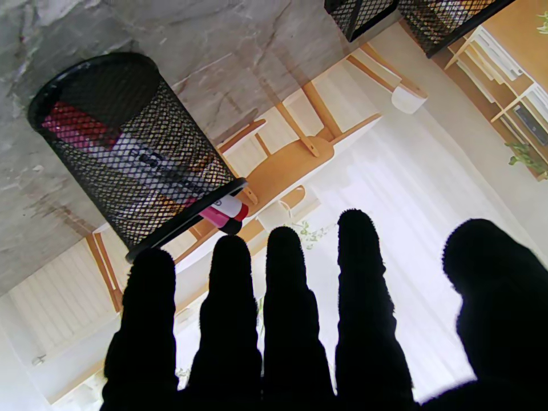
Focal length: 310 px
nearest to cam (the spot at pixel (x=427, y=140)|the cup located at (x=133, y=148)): cup located at (x=133, y=148)
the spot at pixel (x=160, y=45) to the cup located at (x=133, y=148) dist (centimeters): 6.6
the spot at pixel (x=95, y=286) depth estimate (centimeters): 49.3
